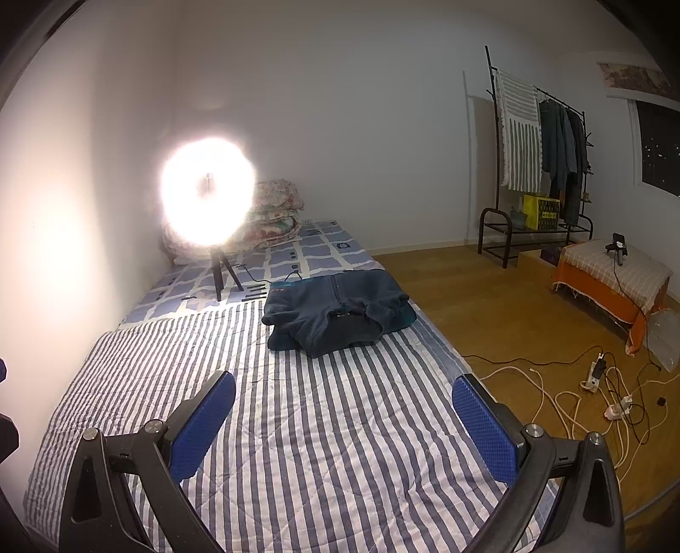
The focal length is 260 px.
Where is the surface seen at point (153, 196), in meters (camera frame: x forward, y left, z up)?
(1.080, 1.031, 0.519)

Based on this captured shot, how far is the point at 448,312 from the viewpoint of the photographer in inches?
44.39

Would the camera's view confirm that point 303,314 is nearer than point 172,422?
No

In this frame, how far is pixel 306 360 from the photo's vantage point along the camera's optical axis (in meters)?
0.482

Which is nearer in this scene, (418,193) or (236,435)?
(236,435)

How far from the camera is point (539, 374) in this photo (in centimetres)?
69.6

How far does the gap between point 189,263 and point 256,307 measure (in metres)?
0.796

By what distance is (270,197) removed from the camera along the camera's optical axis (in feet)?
3.978

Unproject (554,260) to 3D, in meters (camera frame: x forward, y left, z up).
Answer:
(1.186, -1.262, 0.193)

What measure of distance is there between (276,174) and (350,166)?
1.663 feet

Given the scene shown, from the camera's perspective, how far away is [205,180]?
70.7 cm

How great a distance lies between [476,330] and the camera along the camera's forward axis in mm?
981

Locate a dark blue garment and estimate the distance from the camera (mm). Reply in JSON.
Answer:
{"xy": [340, 313], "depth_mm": 504}

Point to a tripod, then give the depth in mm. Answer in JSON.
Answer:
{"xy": [218, 277], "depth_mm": 821}

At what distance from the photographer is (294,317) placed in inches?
21.07

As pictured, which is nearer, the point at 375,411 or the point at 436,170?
the point at 375,411

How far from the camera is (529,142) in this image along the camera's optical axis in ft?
4.722

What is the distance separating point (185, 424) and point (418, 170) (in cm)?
209.8

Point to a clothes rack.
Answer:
(497, 156)

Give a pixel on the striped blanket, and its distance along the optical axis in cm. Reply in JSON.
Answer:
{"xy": [298, 426], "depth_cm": 34.8}

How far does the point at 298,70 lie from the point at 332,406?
1907 millimetres
